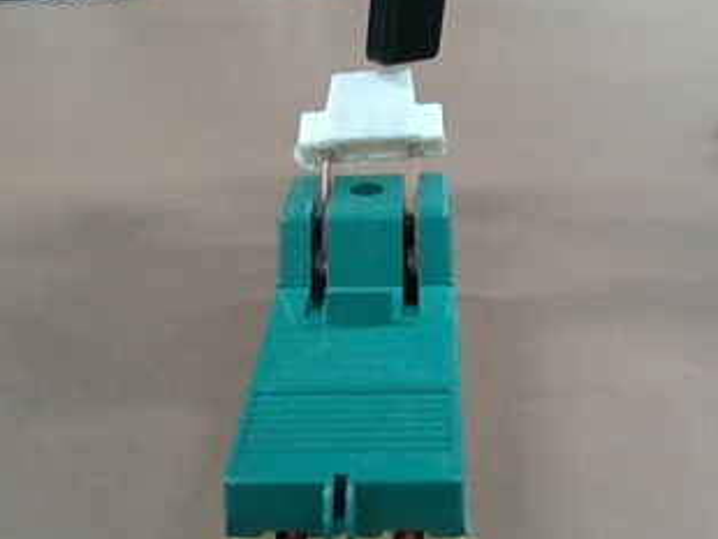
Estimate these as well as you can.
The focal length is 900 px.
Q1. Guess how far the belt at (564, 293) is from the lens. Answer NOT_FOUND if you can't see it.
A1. NOT_FOUND

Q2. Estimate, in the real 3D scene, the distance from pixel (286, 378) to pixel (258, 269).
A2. Pixel (286, 378) and pixel (258, 269) sit about 11.8cm from each other.

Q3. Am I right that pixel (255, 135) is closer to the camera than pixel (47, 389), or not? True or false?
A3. false

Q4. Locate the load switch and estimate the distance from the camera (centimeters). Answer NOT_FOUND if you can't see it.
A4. (346, 401), 17.6cm

